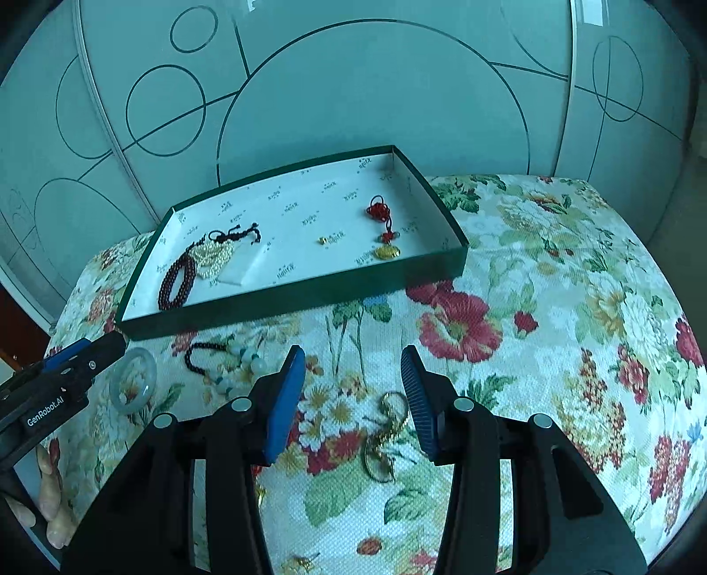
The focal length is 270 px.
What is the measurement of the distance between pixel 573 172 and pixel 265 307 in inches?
21.10

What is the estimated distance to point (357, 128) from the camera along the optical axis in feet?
1.041

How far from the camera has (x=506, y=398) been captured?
14.5 cm

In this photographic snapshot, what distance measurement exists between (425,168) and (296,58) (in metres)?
0.236

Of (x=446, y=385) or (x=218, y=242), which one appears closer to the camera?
(x=446, y=385)

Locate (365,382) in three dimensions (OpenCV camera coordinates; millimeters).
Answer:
(8, 63, 170)

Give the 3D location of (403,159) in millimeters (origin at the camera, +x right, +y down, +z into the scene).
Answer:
(59, -151, 299)

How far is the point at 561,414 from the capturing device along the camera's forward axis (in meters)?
0.127

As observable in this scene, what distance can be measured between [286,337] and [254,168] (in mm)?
275

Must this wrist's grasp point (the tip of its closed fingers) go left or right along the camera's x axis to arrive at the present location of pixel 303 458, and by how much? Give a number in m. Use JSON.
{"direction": "left", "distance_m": 0.032}

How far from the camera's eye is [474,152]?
0.340m

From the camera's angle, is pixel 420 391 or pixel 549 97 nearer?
pixel 420 391

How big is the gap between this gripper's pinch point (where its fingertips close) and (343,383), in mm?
51

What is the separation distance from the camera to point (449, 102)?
286mm

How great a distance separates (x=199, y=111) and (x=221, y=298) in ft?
0.937

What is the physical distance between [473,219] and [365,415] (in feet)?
0.715

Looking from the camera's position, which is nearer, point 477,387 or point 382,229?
point 477,387

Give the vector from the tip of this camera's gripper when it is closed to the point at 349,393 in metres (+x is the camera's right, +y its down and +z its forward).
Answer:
(-0.004, 0.033, 0.037)

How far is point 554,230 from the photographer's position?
0.236 meters

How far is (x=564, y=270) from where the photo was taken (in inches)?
7.93

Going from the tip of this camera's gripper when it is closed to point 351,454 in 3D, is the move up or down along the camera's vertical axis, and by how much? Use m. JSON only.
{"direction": "down", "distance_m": 0.064}

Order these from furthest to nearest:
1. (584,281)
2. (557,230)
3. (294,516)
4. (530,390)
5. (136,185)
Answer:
(136,185) → (557,230) → (584,281) → (530,390) → (294,516)

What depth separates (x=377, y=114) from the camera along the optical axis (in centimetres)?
30.3

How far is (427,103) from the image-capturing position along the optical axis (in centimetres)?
28.8

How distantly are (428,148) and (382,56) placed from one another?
147 millimetres

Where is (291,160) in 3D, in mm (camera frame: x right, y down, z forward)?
(-88, -175, 348)

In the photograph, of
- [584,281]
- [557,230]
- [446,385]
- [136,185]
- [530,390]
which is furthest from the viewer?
[136,185]
